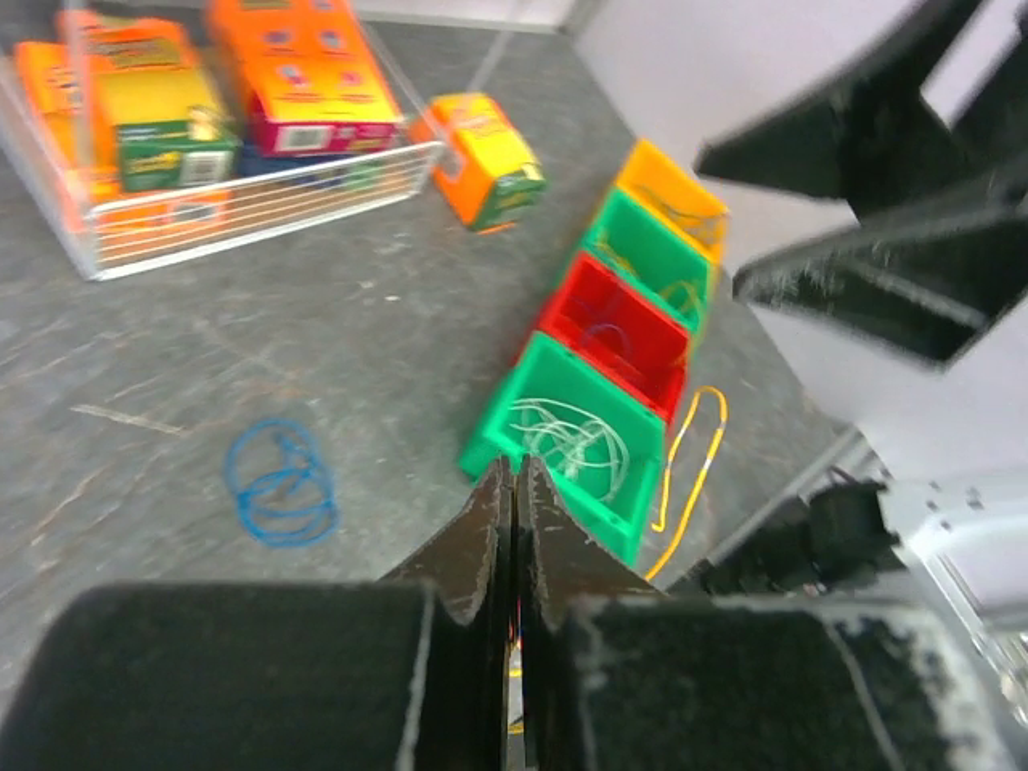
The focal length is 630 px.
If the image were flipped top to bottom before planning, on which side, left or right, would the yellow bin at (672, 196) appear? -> right
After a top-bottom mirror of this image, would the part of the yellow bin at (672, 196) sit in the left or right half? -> right
